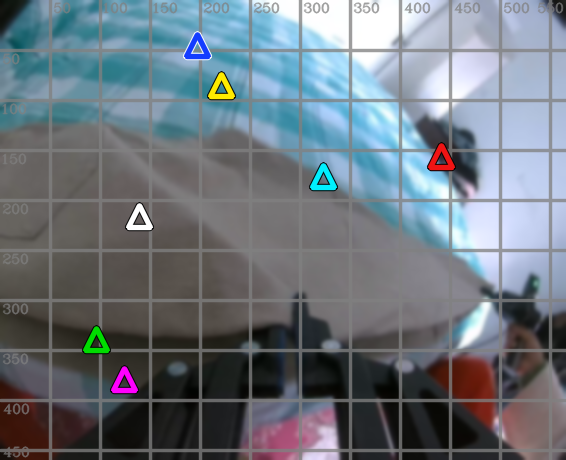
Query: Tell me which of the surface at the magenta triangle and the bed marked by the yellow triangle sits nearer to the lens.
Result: the surface at the magenta triangle
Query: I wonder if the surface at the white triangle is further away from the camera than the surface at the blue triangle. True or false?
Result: false
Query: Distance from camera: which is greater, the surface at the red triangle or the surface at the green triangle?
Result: the surface at the red triangle
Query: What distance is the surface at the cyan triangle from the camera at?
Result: 35.2 cm
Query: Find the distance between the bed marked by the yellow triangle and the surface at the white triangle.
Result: 30.5 cm
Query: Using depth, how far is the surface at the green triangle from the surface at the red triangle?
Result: 218.5 cm
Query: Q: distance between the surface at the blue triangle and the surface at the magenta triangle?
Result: 57.4 cm
